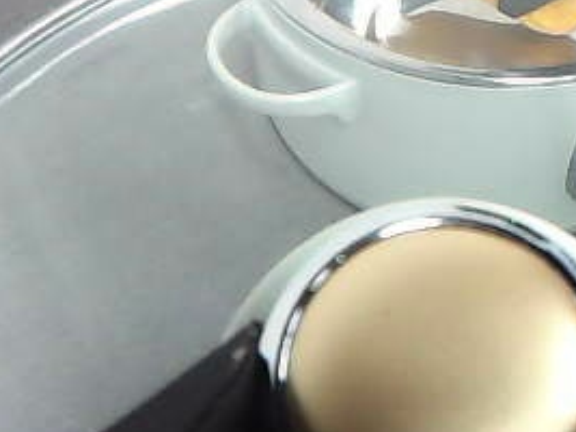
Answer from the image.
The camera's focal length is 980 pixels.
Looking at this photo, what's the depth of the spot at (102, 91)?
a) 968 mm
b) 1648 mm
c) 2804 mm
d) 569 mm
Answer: d)
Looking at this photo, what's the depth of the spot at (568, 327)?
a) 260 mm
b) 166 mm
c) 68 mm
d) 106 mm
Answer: d)
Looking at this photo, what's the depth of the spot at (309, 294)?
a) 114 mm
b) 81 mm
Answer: a)
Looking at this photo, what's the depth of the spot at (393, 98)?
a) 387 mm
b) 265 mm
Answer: a)
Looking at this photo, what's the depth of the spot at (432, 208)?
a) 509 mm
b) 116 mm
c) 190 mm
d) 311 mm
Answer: b)
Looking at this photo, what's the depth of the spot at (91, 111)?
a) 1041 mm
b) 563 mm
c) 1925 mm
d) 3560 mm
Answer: b)
